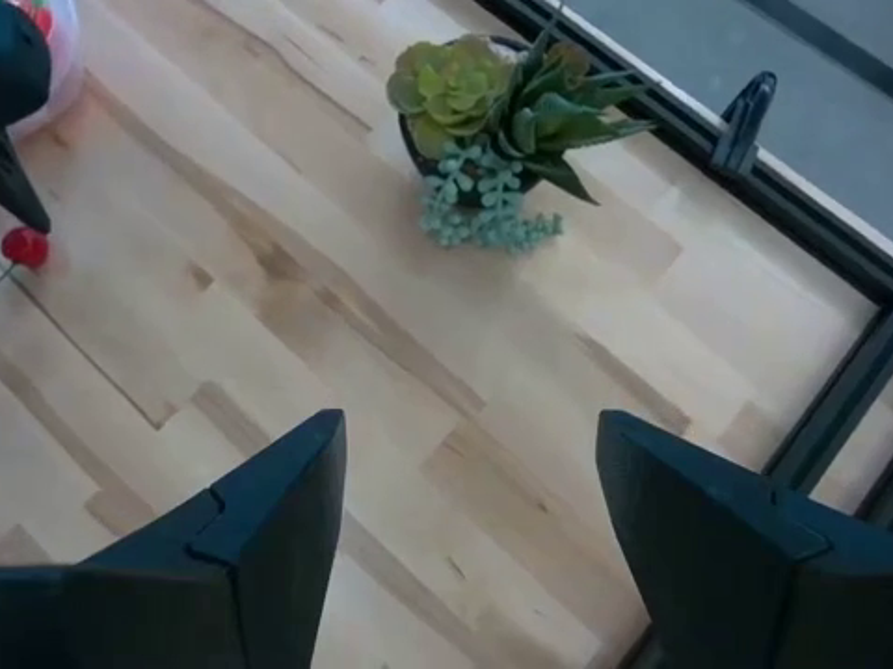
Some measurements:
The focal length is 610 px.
Query: what in-plane offset gets the end effector aligned with the potted succulent at (501, 103) in the wrist cam view
Result: right by 1.0 in / up by 2.3 in
Query: How far does the small red cherry at (26, 244) sit from the gripper fingertips?
Result: 14.5 in
Query: From the fingertips, how far forward (along the gripper axis) is the potted succulent at (501, 103)?
Result: 9.5 in
